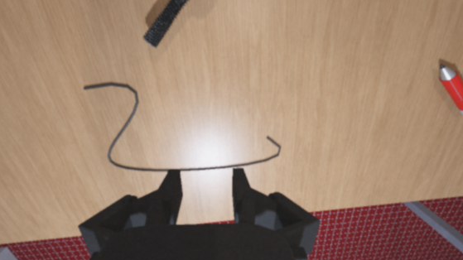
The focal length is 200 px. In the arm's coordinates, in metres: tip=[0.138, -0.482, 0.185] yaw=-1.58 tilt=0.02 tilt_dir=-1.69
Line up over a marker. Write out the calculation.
Marker: at (457, 90)
Going straight down, the gripper lands at: (211, 107)
Error right in the picture ≈ 0.363 m
Error up in the picture ≈ 0.024 m
Picture right, in the arm's axes = (cos(yaw), sin(yaw)) = (cos(-1.58), sin(-1.58)) = (-0.009, -1.000)
Picture up, in the arm's axes = (-sin(yaw), cos(yaw)) = (1.000, -0.009)
Move = error right × picture right + error up × picture up = 0.363 × (-0.009, -1.000) + 0.024 × (1.000, -0.009) = (0.021, -0.363) m
Target = tip + move = (0.138, -0.482) + (0.021, -0.363) = (0.159, -0.845) m
Length of the move = √(0.021² + (-0.363)²) = 0.364 m
Already lined up (within 0.02 m)? 0.364 ≥ 0.02, so no
